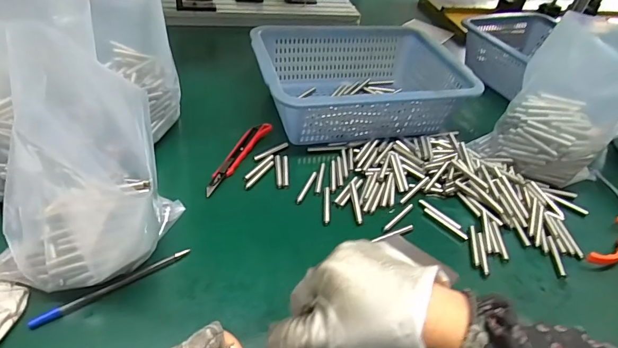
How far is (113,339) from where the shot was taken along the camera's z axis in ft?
1.127

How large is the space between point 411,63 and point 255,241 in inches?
17.86

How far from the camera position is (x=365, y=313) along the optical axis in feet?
0.818

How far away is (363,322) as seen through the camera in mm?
250

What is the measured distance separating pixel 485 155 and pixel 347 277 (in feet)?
1.403

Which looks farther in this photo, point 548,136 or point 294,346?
point 548,136

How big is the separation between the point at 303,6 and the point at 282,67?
335mm

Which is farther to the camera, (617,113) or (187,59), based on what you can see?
(187,59)

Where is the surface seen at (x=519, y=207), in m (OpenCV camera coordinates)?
(0.262, 0.041, 0.505)

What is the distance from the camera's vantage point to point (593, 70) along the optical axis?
0.527 m

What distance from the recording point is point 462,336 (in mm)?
236

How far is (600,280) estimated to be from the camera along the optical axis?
1.439ft

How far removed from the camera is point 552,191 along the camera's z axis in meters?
0.552

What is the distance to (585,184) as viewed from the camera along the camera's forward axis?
2.003ft

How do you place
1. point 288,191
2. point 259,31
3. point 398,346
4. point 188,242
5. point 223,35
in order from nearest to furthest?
point 398,346 < point 188,242 < point 288,191 < point 259,31 < point 223,35

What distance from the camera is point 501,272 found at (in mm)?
439

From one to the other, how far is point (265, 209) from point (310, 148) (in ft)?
0.446

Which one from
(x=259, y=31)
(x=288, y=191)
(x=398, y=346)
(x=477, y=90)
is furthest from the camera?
(x=259, y=31)

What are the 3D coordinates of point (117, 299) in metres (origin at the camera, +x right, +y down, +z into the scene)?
(-0.175, 0.116, 0.371)

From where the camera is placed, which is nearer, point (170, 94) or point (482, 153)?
point (170, 94)

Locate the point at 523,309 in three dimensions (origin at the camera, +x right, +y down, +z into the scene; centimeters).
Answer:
(21.9, 13.8, 41.3)

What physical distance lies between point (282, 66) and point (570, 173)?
0.462 m

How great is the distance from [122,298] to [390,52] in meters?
0.584
